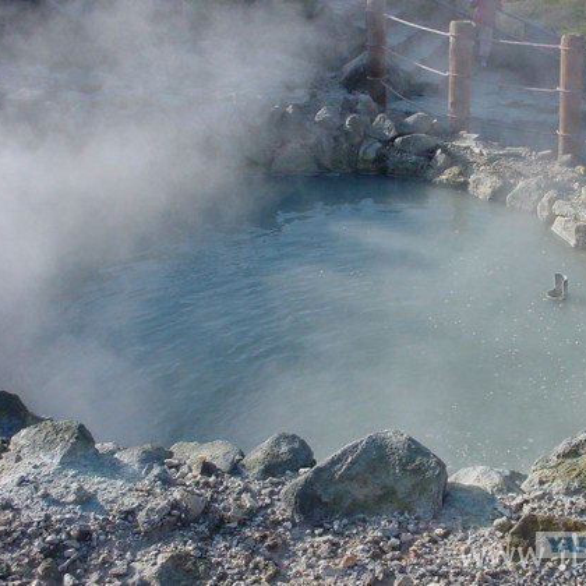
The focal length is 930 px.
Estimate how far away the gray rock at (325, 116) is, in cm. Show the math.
Edge pixels: (314, 118), (340, 118)
True size ~ 25.2 cm
Size in pixels = 340 - 314 = 26 px
Depth = focal length * true size / size in pixels = 930 * 25.2 / 26 = 901.4 cm
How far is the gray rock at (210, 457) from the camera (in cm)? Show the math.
Edge pixels: (169, 450), (243, 454)
True size ~ 30.6 cm
Size in pixels = sqrt((243 - 169)**2 + (454 - 450)**2) = 74 px
Depth = focal length * true size / size in pixels = 930 * 30.6 / 74 = 384.6 cm
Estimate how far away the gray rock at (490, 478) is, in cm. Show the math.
Edge pixels: (448, 477), (520, 488)
True size ~ 29.3 cm
Size in pixels = sqrt((520 - 448)**2 + (488 - 477)**2) = 73 px
Depth = focal length * true size / size in pixels = 930 * 29.3 / 73 = 373.3 cm
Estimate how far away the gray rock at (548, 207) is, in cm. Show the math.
Edge pixels: (553, 189), (545, 224)
True size ~ 28.9 cm
Size in pixels = sqrt((553 - 545)**2 + (224 - 189)**2) = 36 px
Depth = focal length * true size / size in pixels = 930 * 28.9 / 36 = 746.6 cm
